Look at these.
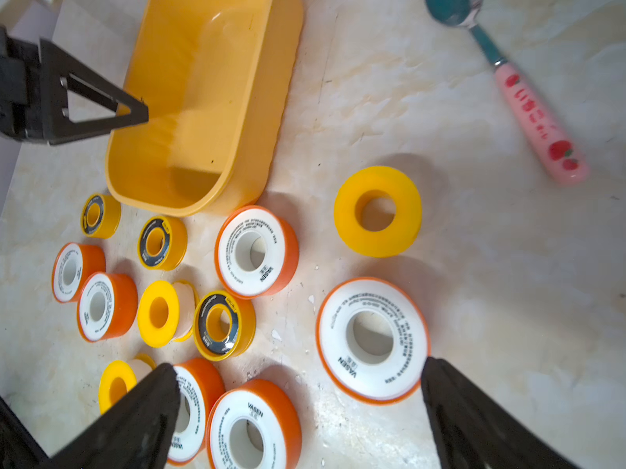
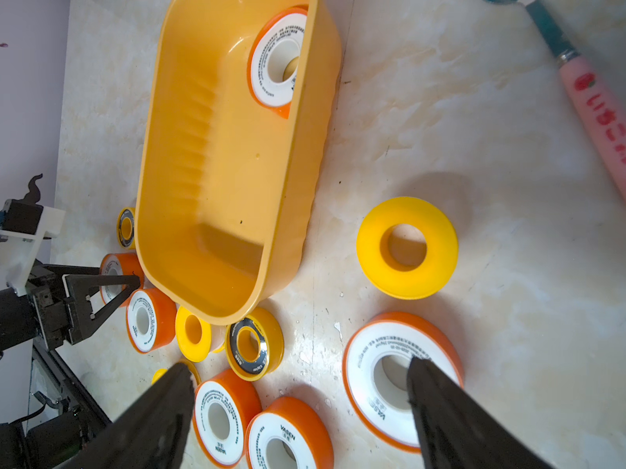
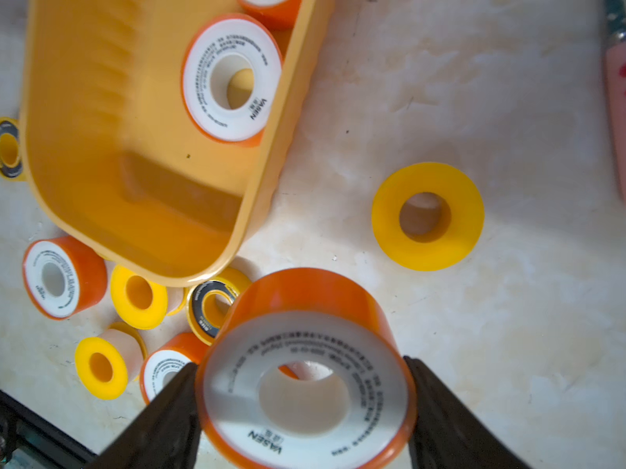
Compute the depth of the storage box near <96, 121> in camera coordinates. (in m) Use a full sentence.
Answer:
In this image, the depth of the storage box near <96, 121> is roughly 0.188 m.
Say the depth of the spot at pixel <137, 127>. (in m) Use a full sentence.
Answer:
Relative to the camera, the spot at pixel <137, 127> sits at a depth of 0.209 m.
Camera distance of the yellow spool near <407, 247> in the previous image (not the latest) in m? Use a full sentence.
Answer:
The yellow spool near <407, 247> in the previous image (not the latest) appears at a camera distance of 0.185 m.
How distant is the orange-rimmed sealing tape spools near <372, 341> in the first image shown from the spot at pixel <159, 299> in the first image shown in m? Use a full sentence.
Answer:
Taking depth into account, the spot at pixel <159, 299> in the first image shown and the orange-rimmed sealing tape spools near <372, 341> in the first image shown are 0.206 m apart.
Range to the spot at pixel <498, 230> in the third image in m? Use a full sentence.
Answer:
From the lens, the spot at pixel <498, 230> in the third image is about 0.168 m away.
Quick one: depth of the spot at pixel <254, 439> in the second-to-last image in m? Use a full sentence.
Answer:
Seen from the camera, the spot at pixel <254, 439> in the second-to-last image lies at a depth of 0.227 m.
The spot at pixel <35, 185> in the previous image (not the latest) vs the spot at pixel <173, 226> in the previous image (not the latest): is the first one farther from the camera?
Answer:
yep
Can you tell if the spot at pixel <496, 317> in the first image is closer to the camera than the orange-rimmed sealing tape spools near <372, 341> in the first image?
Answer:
yep
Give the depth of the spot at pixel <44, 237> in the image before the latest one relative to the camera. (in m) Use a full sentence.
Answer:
The spot at pixel <44, 237> in the image before the latest one sits 0.281 m from the camera.
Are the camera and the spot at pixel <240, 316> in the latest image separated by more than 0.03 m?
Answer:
yep
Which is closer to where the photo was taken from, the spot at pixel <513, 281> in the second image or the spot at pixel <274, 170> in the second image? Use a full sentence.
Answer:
When the spot at pixel <513, 281> in the second image and the spot at pixel <274, 170> in the second image are compared by distance to the camera, the closer is the spot at pixel <513, 281> in the second image.
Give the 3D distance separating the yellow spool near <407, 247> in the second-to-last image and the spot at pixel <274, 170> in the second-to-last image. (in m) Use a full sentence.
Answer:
The 3D distance between the yellow spool near <407, 247> in the second-to-last image and the spot at pixel <274, 170> in the second-to-last image comes to 0.135 m.
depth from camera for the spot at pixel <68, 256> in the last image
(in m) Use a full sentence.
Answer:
The distance from the camera to the spot at pixel <68, 256> in the last image is 0.219 m.
